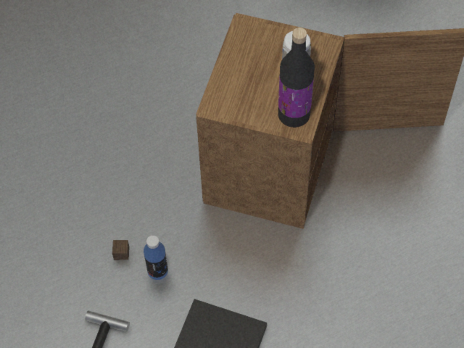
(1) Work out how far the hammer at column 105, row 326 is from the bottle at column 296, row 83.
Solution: approx. 2.6 feet
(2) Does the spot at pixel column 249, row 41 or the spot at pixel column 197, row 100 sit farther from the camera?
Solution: the spot at pixel column 197, row 100
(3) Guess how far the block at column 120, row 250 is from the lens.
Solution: approx. 8.7 feet
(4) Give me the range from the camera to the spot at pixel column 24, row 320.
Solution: approx. 8.6 feet
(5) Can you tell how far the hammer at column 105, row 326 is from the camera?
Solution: approx. 8.4 feet
